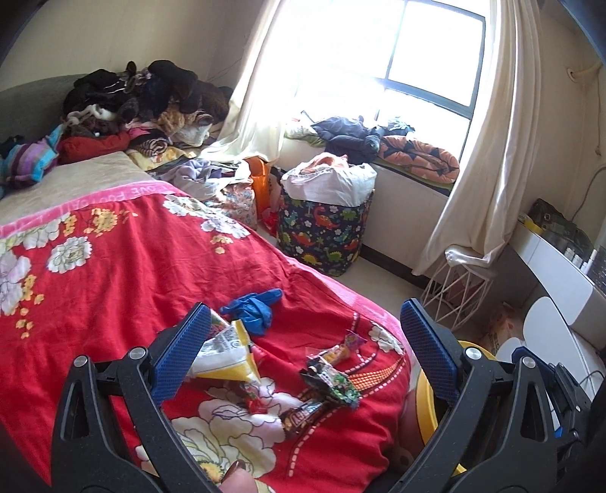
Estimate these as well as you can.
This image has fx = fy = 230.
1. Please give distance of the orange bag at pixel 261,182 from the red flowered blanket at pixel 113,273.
135.1 cm
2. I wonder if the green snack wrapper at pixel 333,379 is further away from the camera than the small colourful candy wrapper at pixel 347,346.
no
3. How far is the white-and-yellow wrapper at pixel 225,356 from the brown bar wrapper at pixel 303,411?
9.3 cm
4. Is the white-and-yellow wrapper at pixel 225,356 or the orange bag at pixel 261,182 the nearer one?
the white-and-yellow wrapper
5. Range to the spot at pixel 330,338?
31.2 cm
